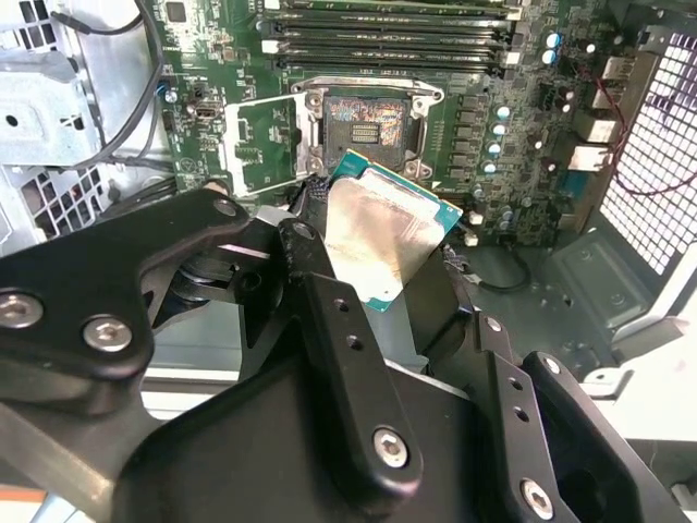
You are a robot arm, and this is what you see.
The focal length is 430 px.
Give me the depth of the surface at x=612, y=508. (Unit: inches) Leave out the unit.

3.1

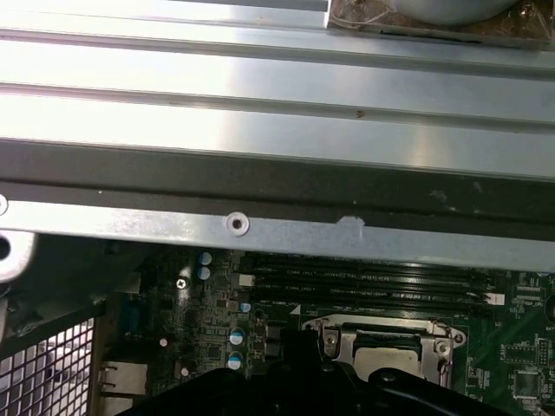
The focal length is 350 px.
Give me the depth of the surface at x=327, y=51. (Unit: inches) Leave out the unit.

9.8

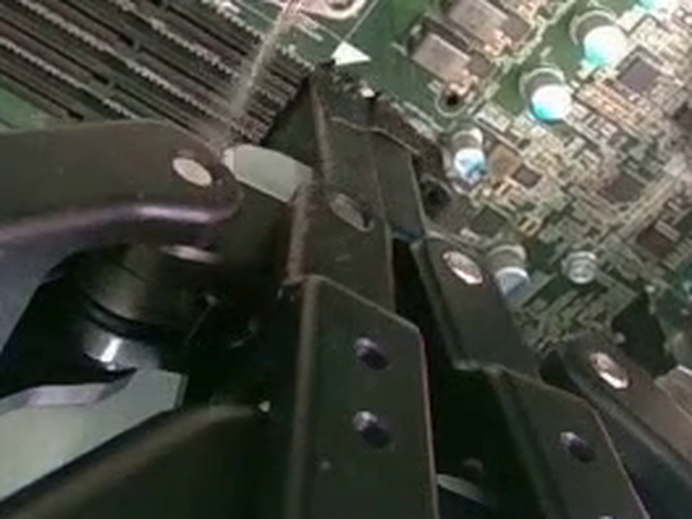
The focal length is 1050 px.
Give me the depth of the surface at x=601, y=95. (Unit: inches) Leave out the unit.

8.3

